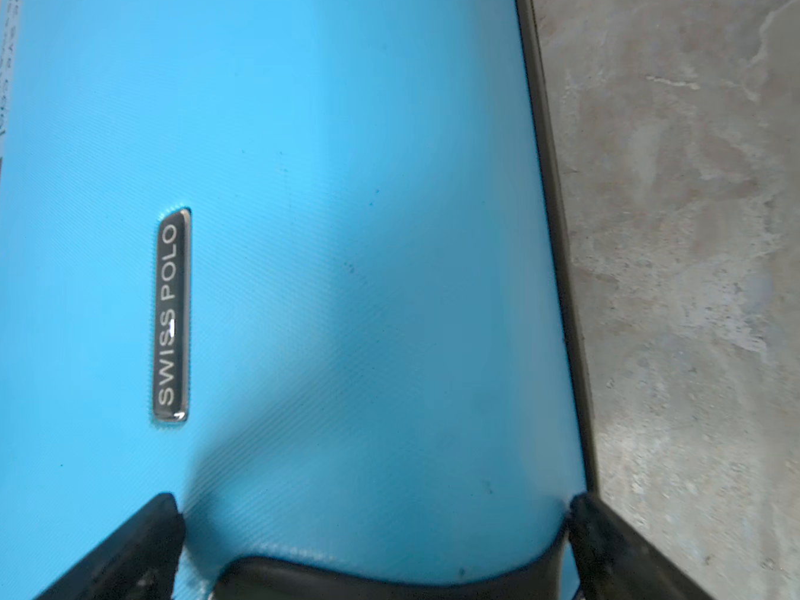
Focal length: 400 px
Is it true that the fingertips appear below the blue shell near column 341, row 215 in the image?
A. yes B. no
A. yes
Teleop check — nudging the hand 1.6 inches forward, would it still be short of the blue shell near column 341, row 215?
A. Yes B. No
B. No
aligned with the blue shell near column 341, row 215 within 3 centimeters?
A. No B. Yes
A. No
